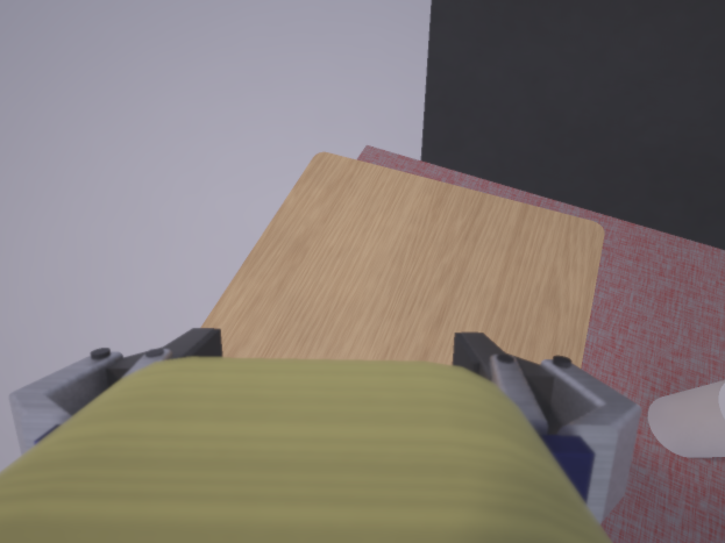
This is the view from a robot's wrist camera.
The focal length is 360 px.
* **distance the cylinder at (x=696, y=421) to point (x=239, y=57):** 2.11m.
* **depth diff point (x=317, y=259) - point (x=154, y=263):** -0.87m.
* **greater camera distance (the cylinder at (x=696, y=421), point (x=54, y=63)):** Point (x=54, y=63).
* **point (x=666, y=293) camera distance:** 0.33m.
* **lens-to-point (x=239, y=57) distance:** 1.79m.
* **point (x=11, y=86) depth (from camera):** 1.86m.
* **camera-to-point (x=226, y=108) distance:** 1.61m.
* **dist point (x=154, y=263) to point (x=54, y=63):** 1.58m.
